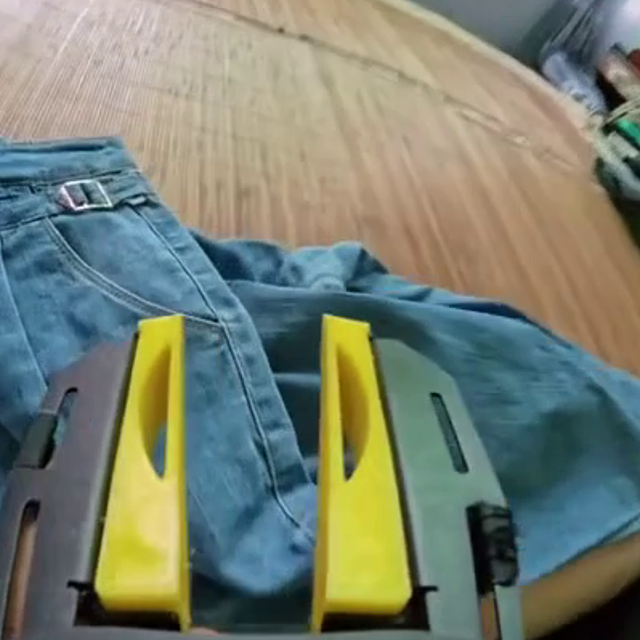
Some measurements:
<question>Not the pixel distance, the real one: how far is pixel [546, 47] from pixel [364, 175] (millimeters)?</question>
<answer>2128mm.</answer>
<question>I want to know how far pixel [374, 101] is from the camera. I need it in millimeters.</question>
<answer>634mm.</answer>
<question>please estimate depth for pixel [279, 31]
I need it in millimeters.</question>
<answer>647mm.</answer>
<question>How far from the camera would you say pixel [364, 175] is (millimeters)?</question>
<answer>500mm.</answer>
